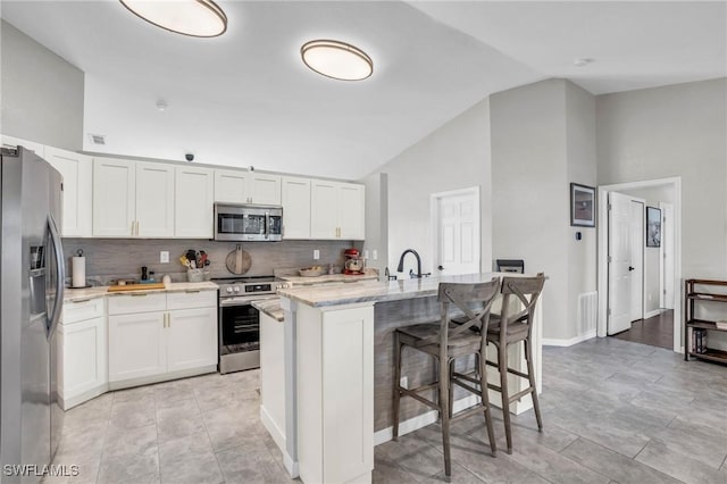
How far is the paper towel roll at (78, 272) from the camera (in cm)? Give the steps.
Edge pixels: (78, 256), (78, 288)
Real span ≈ 29.5 cm
Span in pixels = 288 - 256 = 32 px
Focal length ≈ 340 px
Distance = focal length × real span / span in pixels = 340 × 29.5 / 32 = 313.4 cm
